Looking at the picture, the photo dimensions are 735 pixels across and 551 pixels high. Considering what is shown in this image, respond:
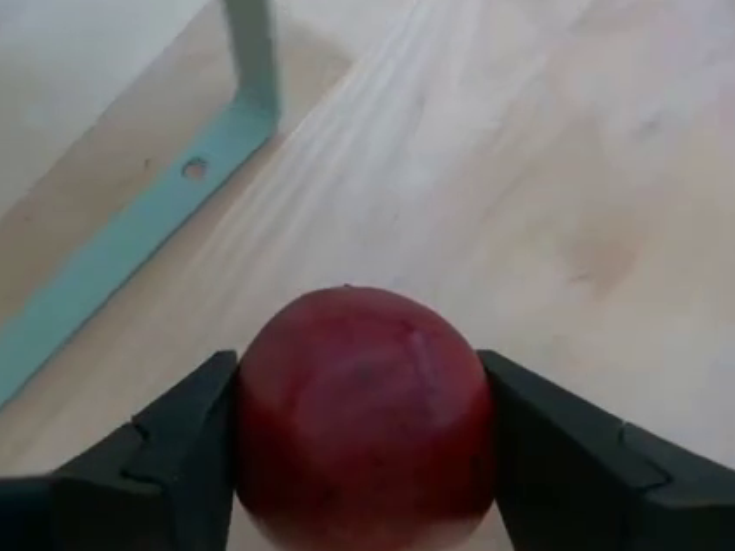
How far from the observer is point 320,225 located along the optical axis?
14.4 centimetres

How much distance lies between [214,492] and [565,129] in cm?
13.1

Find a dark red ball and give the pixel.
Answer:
[362, 411]

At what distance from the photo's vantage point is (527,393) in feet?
0.294

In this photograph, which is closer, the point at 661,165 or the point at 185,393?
the point at 185,393

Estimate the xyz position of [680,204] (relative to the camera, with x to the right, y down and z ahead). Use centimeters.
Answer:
(8.1, -1.9, 15.5)

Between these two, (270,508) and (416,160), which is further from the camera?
(416,160)

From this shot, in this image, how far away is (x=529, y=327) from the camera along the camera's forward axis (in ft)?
0.460

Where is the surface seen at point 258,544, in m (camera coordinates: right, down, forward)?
(-0.024, 0.058, 0.118)

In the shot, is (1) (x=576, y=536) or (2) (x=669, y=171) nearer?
(1) (x=576, y=536)

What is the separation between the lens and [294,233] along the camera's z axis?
14.3 centimetres

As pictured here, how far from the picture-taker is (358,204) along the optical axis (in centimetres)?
14.7

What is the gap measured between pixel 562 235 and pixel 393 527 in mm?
92

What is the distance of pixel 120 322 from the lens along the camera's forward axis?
131 millimetres

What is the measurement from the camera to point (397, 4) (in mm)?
170

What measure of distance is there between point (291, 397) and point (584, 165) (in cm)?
11.0

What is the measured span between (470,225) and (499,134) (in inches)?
1.14

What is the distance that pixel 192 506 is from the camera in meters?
0.071
